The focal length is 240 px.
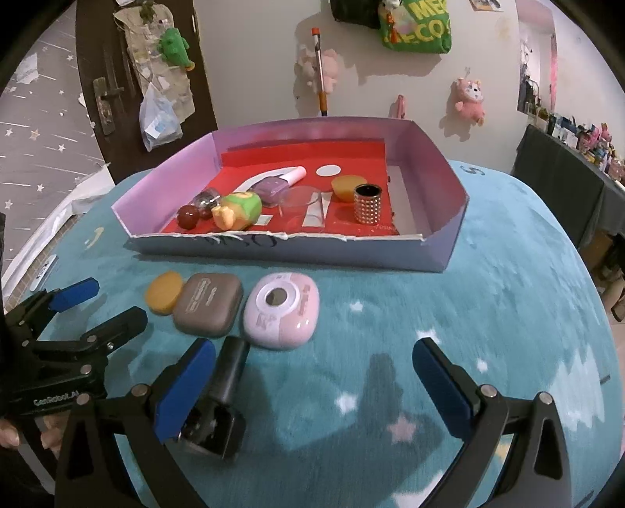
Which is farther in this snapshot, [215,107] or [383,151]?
[215,107]

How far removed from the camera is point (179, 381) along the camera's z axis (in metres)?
0.072

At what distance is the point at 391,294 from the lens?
0.160 m

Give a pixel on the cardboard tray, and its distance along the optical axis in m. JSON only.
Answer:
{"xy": [445, 203], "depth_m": 0.160}

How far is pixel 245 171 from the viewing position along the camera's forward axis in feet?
1.073

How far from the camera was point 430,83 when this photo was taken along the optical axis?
0.795 meters

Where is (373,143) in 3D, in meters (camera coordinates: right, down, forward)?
(0.082, -0.174, 0.286)

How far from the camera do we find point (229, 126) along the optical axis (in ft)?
3.937

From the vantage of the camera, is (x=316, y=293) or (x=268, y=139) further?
(x=268, y=139)

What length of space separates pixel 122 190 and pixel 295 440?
62.8 centimetres

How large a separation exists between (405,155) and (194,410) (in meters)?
0.365

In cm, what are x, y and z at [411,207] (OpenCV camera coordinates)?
(10.3, -6.7, 22.9)

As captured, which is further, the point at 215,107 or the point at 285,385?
the point at 215,107

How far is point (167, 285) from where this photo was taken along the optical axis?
0.166 meters

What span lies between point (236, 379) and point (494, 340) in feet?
0.543

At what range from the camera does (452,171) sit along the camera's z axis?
0.464ft

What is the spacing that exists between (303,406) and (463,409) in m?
0.085

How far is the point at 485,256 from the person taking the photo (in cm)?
17.4
